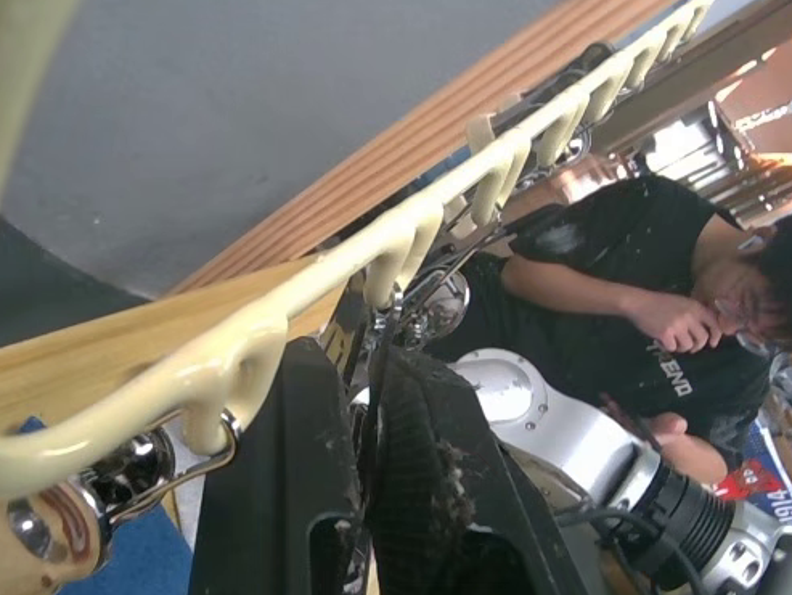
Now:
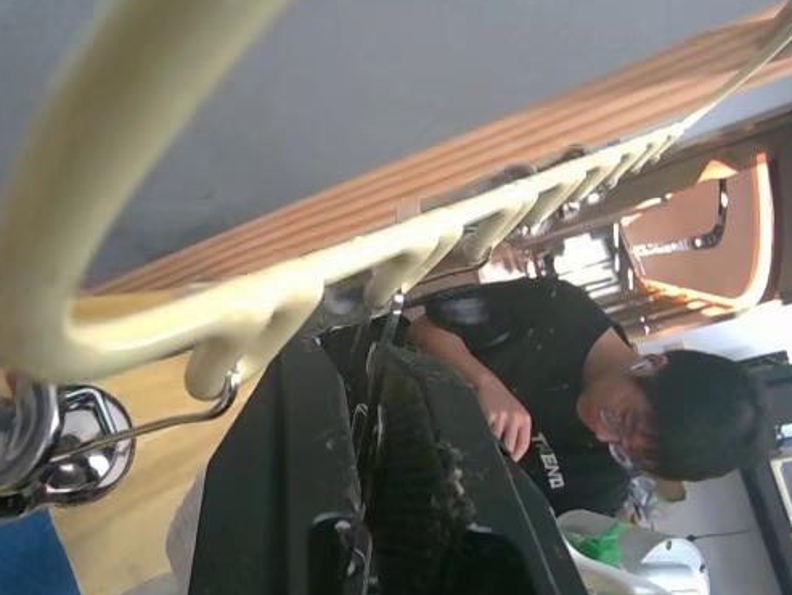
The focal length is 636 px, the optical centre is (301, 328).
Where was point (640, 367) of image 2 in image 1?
[748, 245]
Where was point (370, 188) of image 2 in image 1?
[407, 133]
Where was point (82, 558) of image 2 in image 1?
hidden
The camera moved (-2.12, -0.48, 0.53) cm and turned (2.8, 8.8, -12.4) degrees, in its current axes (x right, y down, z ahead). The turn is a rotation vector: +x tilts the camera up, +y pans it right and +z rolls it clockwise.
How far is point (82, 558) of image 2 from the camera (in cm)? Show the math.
In image 1: hidden, so can't triangulate
Estimated depth ≈ 33.2 cm
